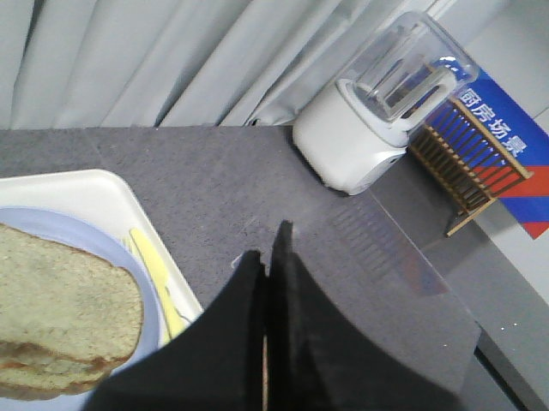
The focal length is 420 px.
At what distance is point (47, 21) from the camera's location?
0.411 m

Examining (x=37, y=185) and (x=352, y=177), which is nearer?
(x=37, y=185)

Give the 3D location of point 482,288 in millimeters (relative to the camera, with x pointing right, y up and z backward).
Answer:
(549, -272, -1124)

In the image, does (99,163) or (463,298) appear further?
(463,298)

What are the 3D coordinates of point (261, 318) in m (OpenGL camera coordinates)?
(-0.003, -0.032, -0.103)

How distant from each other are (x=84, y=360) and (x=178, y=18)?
15.07 inches

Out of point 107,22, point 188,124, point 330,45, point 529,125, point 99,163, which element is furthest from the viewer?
point 529,125

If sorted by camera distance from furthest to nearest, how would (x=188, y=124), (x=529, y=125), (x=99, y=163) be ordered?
1. (x=529, y=125)
2. (x=188, y=124)
3. (x=99, y=163)

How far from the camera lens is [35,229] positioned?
0.413m

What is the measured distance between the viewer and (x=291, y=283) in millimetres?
97

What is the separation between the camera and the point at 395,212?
3.568 feet

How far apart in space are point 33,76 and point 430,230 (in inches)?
39.94

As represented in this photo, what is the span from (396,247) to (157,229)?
602mm

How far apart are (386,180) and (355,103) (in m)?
0.433

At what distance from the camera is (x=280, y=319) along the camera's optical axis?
0.097 meters

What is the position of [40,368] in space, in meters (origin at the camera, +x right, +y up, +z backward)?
(-0.177, -0.137, -0.319)

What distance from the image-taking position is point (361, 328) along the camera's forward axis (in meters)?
0.684

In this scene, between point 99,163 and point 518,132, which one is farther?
point 518,132

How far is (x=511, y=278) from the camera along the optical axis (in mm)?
1329

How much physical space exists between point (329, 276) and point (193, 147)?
1.052 feet

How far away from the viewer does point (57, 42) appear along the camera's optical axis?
430mm

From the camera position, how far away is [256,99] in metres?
0.824

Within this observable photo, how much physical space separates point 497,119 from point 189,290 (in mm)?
1230
